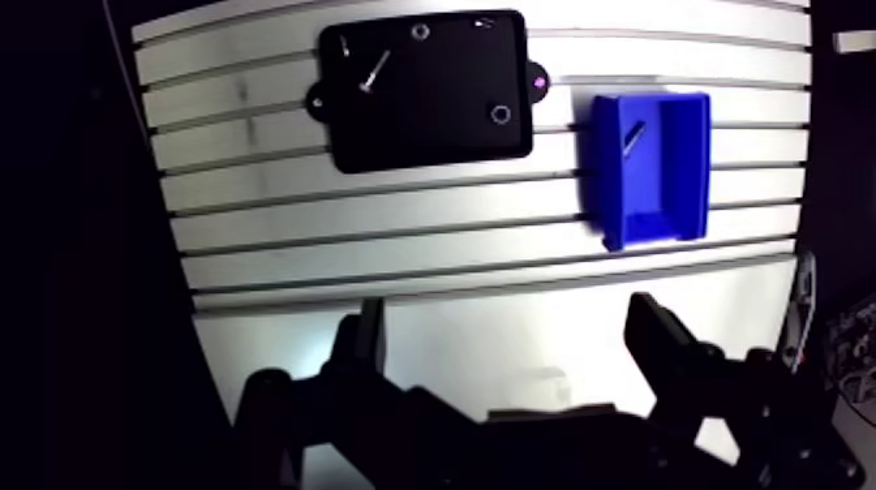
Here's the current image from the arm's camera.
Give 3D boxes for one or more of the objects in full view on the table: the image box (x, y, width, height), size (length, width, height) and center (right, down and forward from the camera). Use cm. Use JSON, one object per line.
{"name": "black plastic tray", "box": [306, 10, 243, 163], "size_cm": [23.0, 15.0, 1.6], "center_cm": [-1.0, -15.2, 47.5]}
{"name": "blue plastic bin", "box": [592, 94, 118, 158], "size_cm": [15.9, 11.4, 7.2], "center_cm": [21.9, -7.7, 48.0]}

